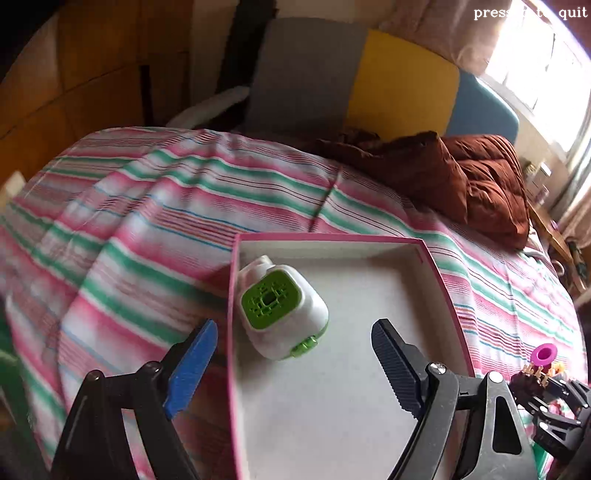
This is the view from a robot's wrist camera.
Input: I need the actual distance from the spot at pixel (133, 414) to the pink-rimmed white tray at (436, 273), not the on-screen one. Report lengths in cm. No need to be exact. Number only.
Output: 29
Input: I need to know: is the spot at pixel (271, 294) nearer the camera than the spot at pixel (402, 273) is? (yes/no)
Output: yes
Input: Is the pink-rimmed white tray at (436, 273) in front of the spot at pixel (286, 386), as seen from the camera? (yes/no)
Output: no
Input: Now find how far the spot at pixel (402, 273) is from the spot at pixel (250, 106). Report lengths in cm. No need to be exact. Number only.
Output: 84
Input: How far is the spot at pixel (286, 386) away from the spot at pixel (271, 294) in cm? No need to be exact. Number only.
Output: 7
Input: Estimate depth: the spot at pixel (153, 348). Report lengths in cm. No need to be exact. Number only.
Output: 14
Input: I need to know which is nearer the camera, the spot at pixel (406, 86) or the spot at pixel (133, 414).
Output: spot at pixel (133, 414)
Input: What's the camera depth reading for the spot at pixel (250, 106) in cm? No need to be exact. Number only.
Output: 72
